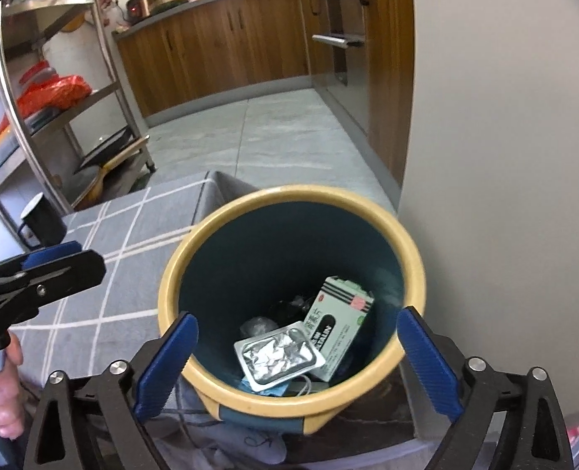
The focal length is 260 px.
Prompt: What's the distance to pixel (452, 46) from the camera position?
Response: about 11.9 centimeters

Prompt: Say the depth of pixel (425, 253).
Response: about 25.3 centimeters

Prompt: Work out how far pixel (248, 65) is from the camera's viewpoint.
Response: about 135.0 centimeters

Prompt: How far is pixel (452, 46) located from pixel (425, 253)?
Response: about 21.0 centimeters

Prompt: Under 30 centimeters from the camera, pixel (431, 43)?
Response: yes

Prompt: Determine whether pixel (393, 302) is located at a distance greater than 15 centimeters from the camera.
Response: yes

